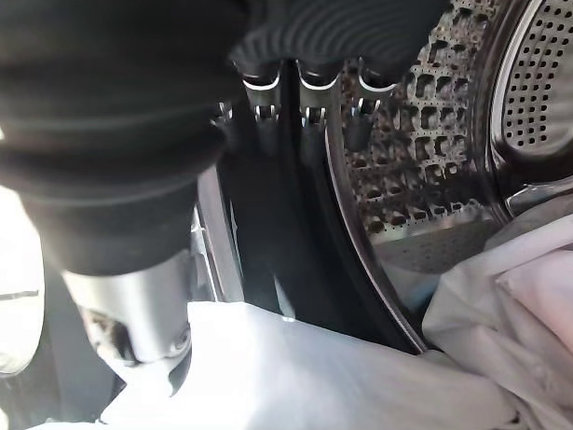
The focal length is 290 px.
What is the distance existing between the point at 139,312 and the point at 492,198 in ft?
1.615

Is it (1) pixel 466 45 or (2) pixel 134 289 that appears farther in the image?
(1) pixel 466 45

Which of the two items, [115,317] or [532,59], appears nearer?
[115,317]

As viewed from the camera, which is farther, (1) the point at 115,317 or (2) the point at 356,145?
(2) the point at 356,145

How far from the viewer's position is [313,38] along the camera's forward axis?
0.210 feet

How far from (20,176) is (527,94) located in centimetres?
53.8

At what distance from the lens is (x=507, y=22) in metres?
0.376

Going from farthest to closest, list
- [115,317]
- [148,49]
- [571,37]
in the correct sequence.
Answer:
[571,37]
[115,317]
[148,49]

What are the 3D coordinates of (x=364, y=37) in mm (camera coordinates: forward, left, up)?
(67, -17, 38)

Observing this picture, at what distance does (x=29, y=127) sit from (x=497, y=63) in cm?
50.4

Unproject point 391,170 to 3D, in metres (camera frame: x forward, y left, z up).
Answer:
(0.401, -0.140, 0.059)

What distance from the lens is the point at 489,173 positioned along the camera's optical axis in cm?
43.7

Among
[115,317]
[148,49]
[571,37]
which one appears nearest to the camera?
[148,49]

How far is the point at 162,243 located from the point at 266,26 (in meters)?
0.048

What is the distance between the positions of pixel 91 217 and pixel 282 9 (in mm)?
51

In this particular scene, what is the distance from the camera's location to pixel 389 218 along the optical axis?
0.388m

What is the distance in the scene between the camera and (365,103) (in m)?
0.120

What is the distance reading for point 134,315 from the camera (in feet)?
0.215

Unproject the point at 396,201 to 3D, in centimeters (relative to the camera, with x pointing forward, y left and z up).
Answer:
(39.5, -14.5, 1.8)

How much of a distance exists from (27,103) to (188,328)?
60 millimetres

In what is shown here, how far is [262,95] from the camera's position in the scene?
0.390 ft

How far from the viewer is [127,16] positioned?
0.129 ft

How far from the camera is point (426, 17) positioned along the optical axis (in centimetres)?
6.7
